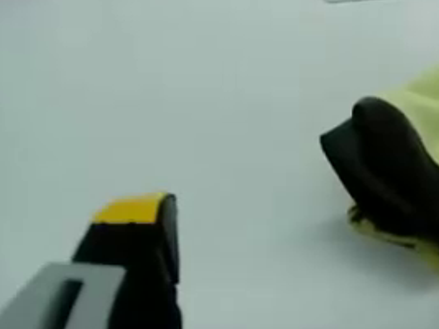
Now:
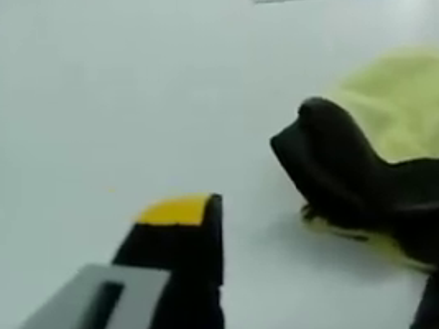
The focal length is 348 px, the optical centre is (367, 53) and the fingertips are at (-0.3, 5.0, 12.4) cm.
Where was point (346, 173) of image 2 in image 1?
[397, 177]
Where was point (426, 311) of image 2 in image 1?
out of view
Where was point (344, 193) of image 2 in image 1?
[393, 197]
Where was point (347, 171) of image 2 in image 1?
[399, 176]
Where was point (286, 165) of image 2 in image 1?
[336, 164]
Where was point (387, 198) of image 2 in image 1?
out of view
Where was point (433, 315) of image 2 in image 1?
out of view
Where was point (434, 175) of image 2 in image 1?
out of view
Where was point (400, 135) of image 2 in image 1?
out of view
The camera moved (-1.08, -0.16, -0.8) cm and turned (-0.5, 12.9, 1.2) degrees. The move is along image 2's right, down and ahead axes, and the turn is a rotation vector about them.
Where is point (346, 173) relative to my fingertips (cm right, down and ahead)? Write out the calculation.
Match in image 1: (397, 177)
Lens distortion: too large to triangulate
Depth by eye ≈ 18.5 cm
Right of the camera ≈ -1.2 cm
Down from the camera ≈ 6.7 cm
Offset = (right, down, depth) - fingertips = (-1.2, 6.7, 18.5) - (-0.3, 5.0, 12.4) = (-0.9, 1.7, 6.1) cm
Would the fingertips close on that exact spot? no
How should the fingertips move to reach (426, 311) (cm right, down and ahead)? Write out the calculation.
Match in image 1: out of view, so can't triangulate
Depth by eye ≈ 14.2 cm
Right of the camera ≈ 3.1 cm
Down from the camera ≈ 13.5 cm
Offset = (right, down, depth) - fingertips = (3.1, 13.5, 14.2) - (-0.3, 5.0, 12.4) = (3.4, 8.5, 1.8) cm
Would the fingertips close on that exact spot? no
